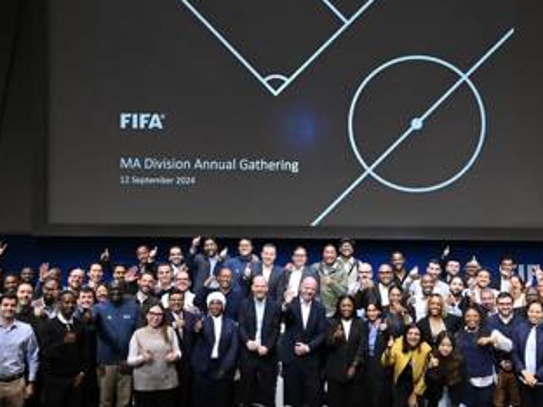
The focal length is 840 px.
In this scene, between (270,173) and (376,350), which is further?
(270,173)

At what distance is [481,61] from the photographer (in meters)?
10.5

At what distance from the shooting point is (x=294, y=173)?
10614 millimetres

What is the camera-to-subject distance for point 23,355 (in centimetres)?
674

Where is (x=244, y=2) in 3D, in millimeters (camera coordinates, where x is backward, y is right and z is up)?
(-10636, -336, 2542)

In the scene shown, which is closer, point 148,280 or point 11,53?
point 148,280

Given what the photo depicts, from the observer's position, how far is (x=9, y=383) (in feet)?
21.9

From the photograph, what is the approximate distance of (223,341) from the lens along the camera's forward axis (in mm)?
7469

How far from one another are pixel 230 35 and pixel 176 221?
8.02 feet

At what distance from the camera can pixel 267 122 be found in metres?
10.6

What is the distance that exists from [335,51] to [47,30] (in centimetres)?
361

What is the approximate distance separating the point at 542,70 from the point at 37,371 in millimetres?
7027

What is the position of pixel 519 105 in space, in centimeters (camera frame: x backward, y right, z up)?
(-1045, 312, 124)

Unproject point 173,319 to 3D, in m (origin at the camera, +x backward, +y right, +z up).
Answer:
(-7.42, -0.86, -1.02)

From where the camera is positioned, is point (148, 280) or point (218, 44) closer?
point (148, 280)

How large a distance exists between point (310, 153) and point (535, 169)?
2824 millimetres

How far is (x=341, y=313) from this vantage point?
768 centimetres

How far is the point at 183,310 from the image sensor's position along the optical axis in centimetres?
753

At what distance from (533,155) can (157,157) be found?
471 cm

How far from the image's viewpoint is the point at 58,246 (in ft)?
36.8

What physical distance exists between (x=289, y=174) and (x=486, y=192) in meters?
2.48
